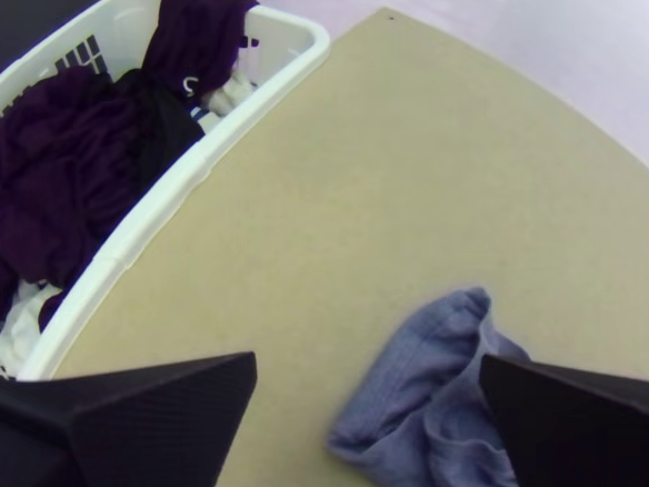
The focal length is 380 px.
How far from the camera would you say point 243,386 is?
98 mm

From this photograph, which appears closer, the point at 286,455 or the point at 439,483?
the point at 439,483

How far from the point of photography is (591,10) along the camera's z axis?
0.372 metres

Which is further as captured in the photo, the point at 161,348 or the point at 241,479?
the point at 161,348

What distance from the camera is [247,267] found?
0.264m

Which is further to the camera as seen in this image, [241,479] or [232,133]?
[232,133]

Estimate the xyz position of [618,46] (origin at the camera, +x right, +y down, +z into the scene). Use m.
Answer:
(0.416, -0.302, 0.382)

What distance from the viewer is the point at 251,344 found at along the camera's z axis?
240mm

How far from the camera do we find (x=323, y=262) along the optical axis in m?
0.271

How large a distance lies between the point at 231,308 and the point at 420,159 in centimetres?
20.3

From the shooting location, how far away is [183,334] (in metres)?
0.238

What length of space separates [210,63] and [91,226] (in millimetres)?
256

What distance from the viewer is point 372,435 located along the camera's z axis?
20.5 centimetres

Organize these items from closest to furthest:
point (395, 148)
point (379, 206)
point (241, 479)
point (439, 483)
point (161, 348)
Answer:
point (439, 483), point (241, 479), point (161, 348), point (379, 206), point (395, 148)

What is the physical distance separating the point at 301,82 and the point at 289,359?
262 mm

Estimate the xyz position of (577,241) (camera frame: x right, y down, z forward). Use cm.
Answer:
(23.7, -0.5, 30.6)

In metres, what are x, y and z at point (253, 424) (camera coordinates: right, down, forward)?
(-0.046, 0.110, 0.216)

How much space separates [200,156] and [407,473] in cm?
26.7

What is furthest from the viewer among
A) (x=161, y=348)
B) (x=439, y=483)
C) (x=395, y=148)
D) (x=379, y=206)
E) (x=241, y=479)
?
(x=395, y=148)

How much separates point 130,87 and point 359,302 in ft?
1.420

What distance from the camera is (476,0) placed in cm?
47.4

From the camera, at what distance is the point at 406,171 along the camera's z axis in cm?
31.7

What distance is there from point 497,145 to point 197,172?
0.282 m
